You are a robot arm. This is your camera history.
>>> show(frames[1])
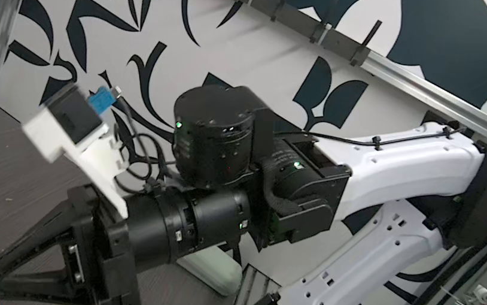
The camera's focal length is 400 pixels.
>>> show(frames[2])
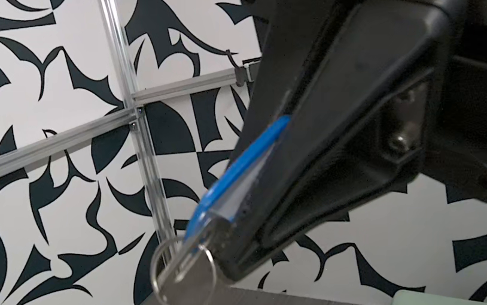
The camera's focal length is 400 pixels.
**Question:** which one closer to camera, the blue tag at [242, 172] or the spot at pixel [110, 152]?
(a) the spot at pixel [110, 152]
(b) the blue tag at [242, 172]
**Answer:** b

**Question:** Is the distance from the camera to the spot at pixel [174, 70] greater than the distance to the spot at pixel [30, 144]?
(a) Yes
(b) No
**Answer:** a

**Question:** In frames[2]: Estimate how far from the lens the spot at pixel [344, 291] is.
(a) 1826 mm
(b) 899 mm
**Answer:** b

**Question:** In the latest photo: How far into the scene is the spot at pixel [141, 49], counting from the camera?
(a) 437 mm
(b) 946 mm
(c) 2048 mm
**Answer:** b

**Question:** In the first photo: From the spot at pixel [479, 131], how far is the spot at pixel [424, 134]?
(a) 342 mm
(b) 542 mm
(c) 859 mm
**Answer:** a

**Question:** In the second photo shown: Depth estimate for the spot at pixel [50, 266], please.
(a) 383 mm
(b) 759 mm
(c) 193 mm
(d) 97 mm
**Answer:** b

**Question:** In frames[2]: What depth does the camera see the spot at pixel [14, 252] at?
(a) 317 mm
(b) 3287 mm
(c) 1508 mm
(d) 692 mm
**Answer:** d

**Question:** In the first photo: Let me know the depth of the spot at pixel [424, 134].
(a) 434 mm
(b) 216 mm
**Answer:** a

